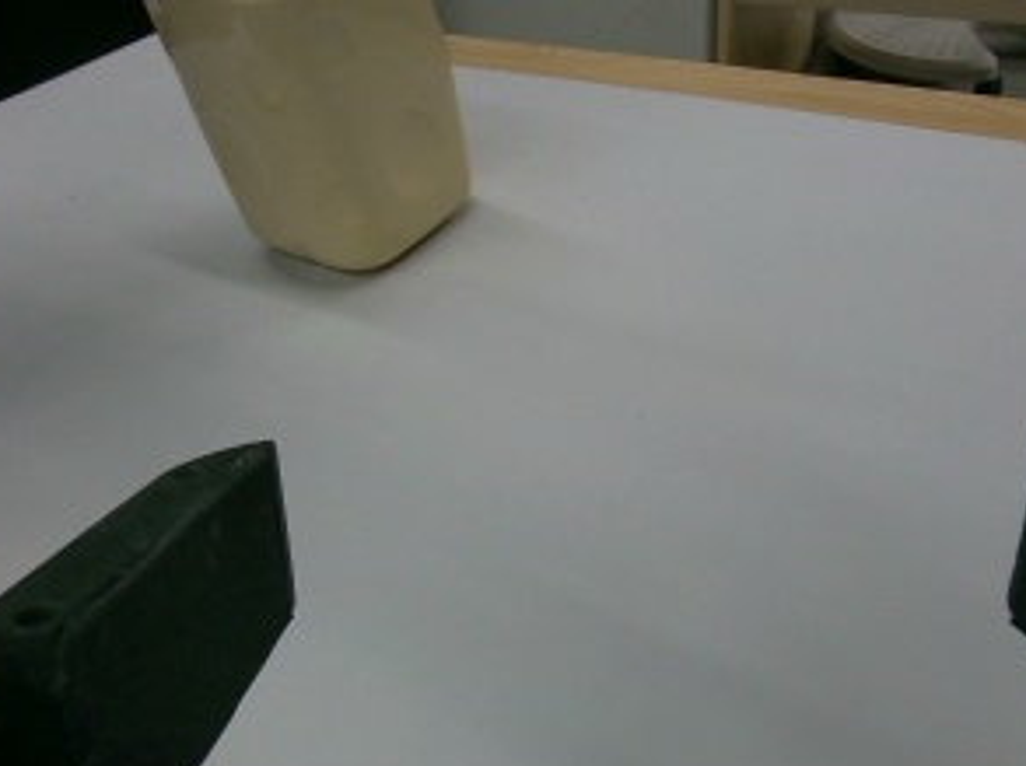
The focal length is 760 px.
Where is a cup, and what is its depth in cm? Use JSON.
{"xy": [334, 120], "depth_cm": 26.3}
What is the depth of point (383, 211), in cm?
29.4
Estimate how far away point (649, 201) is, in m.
0.334
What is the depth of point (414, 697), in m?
0.181
